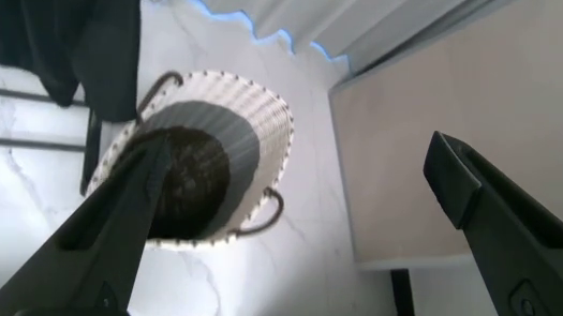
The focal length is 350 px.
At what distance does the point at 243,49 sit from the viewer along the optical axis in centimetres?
143.0

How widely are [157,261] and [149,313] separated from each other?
0.464 feet

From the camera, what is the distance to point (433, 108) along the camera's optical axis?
4.131ft

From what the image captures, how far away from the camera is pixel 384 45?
1.603m

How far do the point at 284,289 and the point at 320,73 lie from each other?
38.29 inches

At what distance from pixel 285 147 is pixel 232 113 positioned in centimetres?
20.6

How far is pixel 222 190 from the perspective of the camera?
1086mm

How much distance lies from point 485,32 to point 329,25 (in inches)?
22.66

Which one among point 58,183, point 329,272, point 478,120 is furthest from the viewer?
point 329,272

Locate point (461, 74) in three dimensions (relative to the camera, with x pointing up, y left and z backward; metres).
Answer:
(0.288, -0.619, -1.197)

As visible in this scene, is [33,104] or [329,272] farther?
[329,272]

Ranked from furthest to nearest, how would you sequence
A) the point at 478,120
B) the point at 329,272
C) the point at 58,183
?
the point at 329,272 → the point at 478,120 → the point at 58,183

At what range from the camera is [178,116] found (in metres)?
0.954

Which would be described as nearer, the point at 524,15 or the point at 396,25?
the point at 524,15

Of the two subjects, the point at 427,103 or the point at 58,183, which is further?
the point at 427,103

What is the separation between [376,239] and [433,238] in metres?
0.227

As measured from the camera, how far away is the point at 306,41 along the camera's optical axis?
1548 millimetres

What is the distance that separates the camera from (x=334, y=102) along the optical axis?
1627 mm

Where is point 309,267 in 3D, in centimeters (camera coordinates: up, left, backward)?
(-41.1, -10.4, -131.5)

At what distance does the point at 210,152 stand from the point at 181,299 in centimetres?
45.3

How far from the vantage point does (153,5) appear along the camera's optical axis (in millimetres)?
1252

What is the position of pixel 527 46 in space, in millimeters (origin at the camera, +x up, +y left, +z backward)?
(341, -749, -1058)

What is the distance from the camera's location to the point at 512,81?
1078 millimetres
